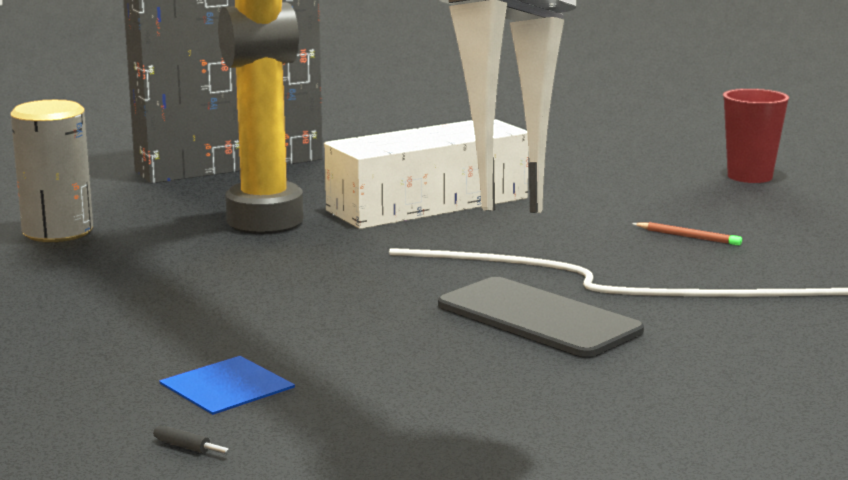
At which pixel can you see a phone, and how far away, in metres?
(542, 316), 1.135 metres

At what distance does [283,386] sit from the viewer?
1.023m

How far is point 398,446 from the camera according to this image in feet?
3.076

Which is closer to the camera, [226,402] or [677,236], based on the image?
[226,402]

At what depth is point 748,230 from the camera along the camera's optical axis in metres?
1.369

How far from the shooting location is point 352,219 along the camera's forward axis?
54.45 inches

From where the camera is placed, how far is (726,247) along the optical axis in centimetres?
132.1

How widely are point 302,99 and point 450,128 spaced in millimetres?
205

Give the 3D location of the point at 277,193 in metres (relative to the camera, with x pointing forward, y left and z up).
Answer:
(1.365, 0.140, 0.044)

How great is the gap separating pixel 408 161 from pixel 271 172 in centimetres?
13.3

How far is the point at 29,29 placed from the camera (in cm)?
240.0

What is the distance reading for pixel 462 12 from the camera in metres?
0.842

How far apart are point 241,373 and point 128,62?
0.588m

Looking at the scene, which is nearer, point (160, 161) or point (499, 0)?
point (499, 0)

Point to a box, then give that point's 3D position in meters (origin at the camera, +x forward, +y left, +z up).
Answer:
[420,173], at (1.393, 0.003, 0.065)

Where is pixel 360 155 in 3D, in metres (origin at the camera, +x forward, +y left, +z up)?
(1.361, 0.060, 0.080)

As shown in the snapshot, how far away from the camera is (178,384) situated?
102.6 cm

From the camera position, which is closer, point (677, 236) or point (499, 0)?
point (499, 0)

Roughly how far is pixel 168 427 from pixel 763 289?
21.21 inches
